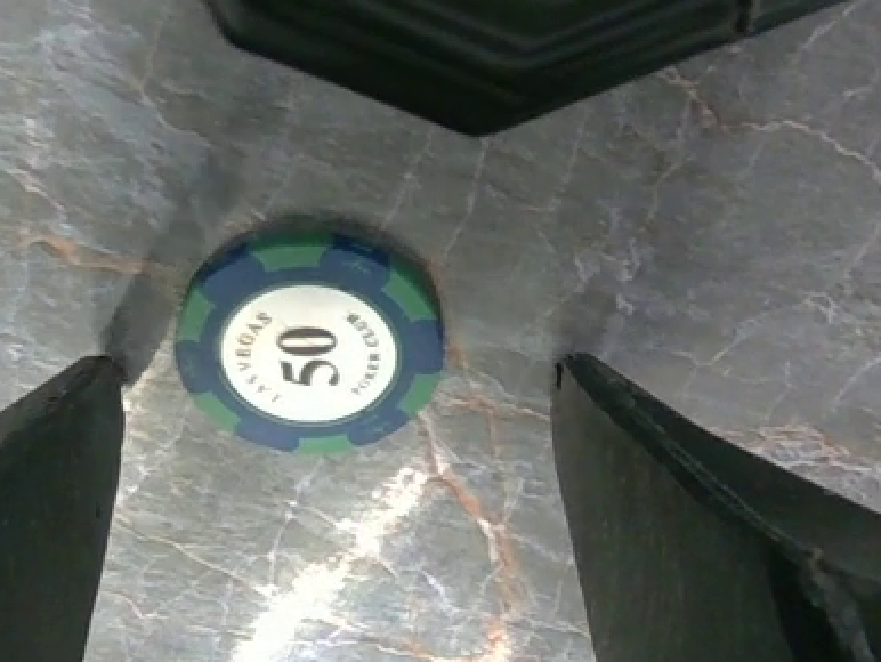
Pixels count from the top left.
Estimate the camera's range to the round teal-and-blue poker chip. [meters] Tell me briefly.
Estimated at 0.143 metres.
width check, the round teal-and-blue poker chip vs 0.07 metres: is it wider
no
